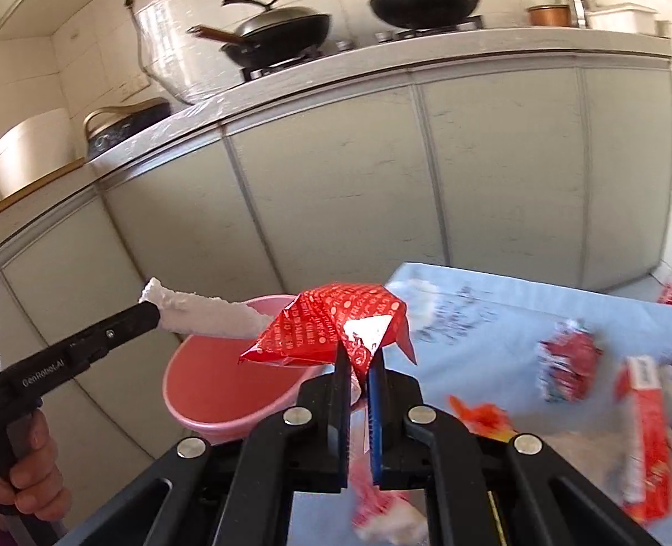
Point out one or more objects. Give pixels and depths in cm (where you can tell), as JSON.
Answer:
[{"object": "red patterned wrapper", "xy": [333, 331], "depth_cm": 13.0}, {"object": "tissue", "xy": [211, 319]}, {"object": "blue tablecloth", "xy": [495, 317], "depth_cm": 32.7}]

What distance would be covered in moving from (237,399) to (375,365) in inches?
18.14

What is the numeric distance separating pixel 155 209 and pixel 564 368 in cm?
82.4

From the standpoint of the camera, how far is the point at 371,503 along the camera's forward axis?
190 millimetres

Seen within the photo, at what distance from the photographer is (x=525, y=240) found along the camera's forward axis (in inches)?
29.03

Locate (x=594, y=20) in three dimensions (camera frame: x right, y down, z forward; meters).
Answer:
(0.725, -0.720, 0.559)

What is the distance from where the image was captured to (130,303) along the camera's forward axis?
0.768m

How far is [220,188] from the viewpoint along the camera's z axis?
0.701 metres

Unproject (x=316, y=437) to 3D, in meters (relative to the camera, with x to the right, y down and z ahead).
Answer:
(-0.005, 0.041, 0.078)

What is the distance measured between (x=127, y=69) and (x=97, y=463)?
1358 mm

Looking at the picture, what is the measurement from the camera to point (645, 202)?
653 millimetres

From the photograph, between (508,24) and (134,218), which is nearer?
(134,218)

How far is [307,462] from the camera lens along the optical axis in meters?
0.070

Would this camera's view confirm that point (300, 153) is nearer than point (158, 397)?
Yes

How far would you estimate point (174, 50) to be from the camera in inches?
39.05

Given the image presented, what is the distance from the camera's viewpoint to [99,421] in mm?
557

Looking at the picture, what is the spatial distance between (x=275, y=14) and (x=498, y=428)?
948mm

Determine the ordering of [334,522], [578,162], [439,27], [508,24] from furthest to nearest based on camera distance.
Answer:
[508,24] > [439,27] > [578,162] > [334,522]
